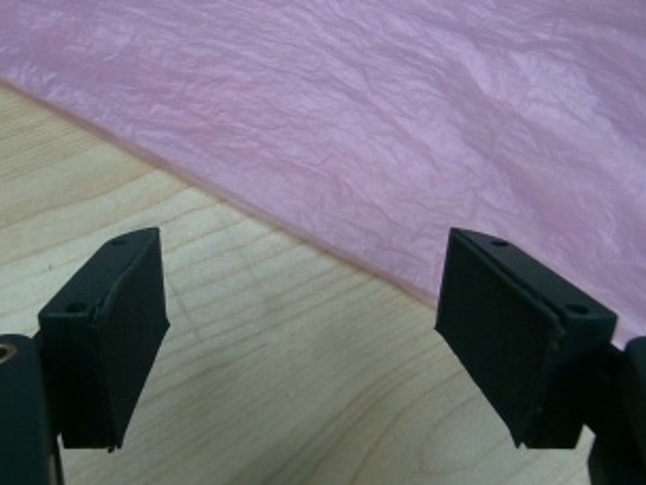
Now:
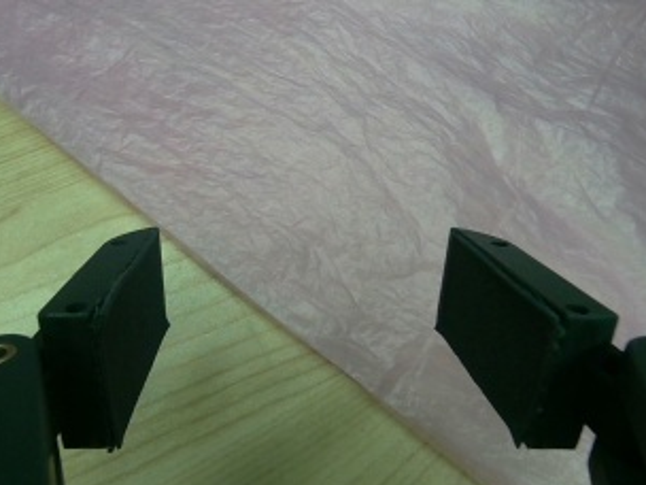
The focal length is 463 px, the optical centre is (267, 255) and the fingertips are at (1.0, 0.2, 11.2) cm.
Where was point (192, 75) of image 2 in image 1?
[199, 50]
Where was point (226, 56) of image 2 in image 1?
[227, 30]
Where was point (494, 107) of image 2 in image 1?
[472, 46]
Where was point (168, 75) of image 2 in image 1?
[177, 52]
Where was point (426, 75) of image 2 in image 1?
[407, 27]
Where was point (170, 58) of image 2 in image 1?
[176, 38]
